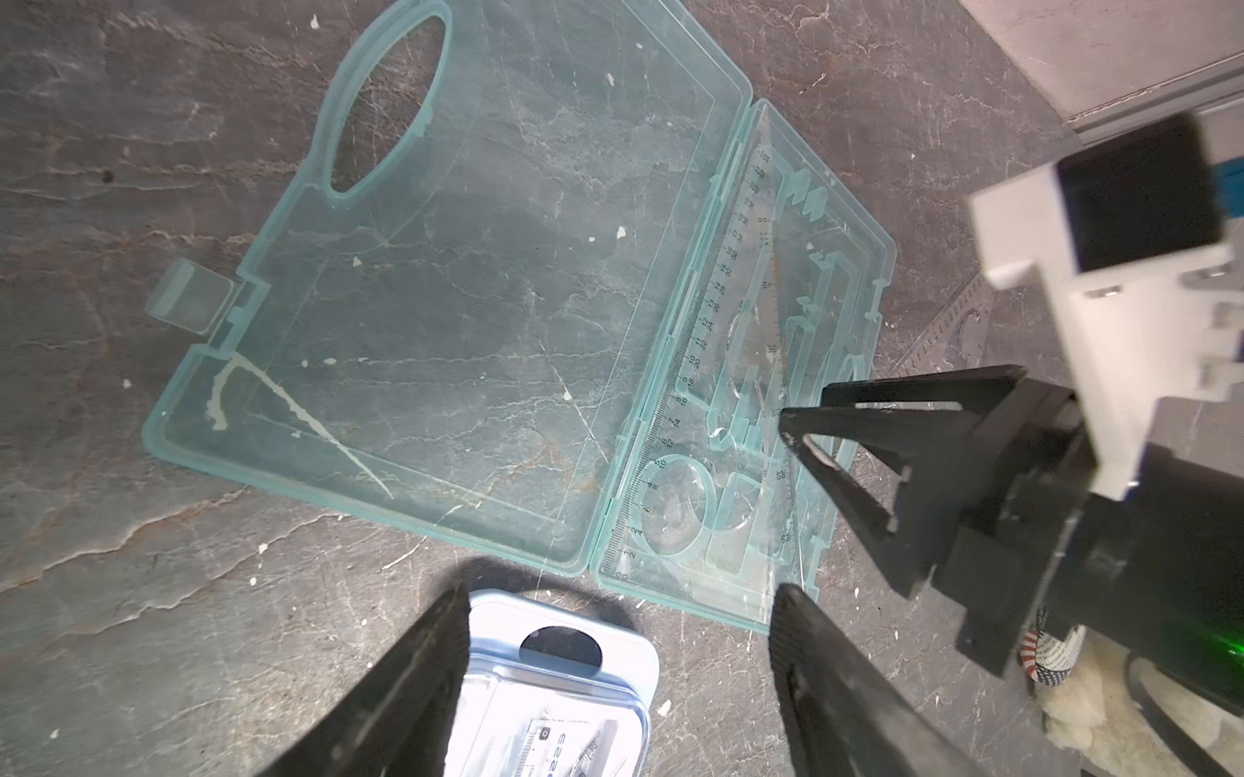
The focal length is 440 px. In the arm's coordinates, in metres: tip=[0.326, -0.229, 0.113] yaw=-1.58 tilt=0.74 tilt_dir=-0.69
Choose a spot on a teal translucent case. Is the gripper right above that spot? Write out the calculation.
Teal translucent case: pixel (516, 338)
Spot straight below the gripper: (502, 524)
Gap right in the image ~ 0.003 m
Gap up in the image ~ 0.073 m
Image right, in the arm's axes = (cos(yaw), sin(yaw)) = (cos(-1.58), sin(-1.58)) = (-0.009, -1.000)
Image up, in the arm's axes = (-sin(yaw), cos(yaw)) = (1.000, -0.009)
Move = gap right * image right + gap up * image up = 0.003 * (-0.009, -1.000) + 0.073 * (1.000, -0.009) = (0.073, -0.004) m
Target = tip + move = (0.326, -0.229) + (0.073, -0.004) = (0.399, -0.233) m
Length of the move = sqrt(0.073**2 + (-0.004)**2) = 0.073 m
Lined up (within 0.02 m)? 0.073 >= 0.02, so no
